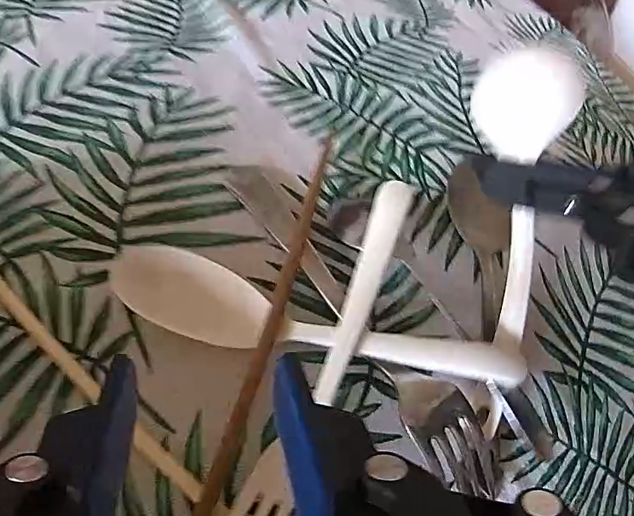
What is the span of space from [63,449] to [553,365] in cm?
20.5

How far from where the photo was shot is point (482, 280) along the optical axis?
23.3cm

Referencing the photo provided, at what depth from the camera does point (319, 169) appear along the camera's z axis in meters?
0.244

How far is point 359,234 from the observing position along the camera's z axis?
0.750ft

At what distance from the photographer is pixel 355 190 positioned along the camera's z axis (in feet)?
0.799

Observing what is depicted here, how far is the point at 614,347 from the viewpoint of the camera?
23.3cm

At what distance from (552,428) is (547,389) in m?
0.018

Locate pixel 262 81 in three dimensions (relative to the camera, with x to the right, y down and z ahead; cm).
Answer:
(-2.7, -9.6, 27.4)

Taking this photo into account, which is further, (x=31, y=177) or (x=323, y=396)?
(x=31, y=177)

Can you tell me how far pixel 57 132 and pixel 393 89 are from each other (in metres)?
0.189

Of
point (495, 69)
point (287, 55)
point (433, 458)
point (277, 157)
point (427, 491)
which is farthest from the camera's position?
point (287, 55)

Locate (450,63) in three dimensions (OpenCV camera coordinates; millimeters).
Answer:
(97, -131, 338)

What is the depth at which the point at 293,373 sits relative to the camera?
0.362 feet

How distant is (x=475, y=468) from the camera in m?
0.177

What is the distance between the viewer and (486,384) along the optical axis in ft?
0.643

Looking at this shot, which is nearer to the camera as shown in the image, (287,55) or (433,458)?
(433,458)

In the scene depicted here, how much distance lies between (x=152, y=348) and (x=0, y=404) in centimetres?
5.8
